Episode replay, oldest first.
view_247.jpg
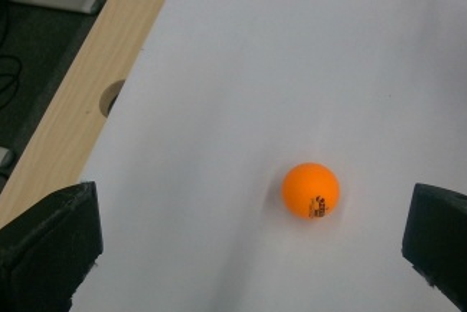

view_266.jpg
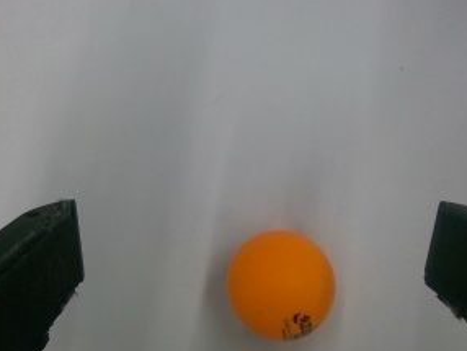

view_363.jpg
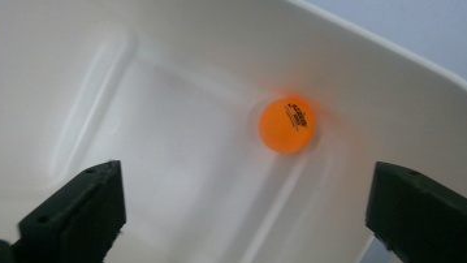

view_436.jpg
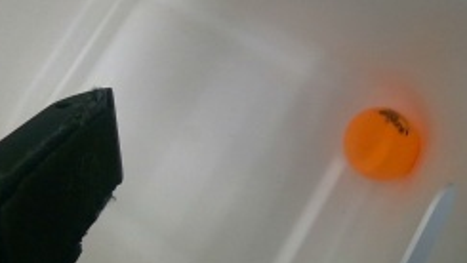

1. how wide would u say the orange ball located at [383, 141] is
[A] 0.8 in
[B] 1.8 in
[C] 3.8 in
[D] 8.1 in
B
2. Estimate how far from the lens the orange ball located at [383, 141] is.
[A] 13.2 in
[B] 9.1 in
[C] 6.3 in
B
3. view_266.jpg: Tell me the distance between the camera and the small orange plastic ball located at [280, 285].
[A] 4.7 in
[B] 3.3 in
A
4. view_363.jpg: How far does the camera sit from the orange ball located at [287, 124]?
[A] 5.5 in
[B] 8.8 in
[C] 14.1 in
B
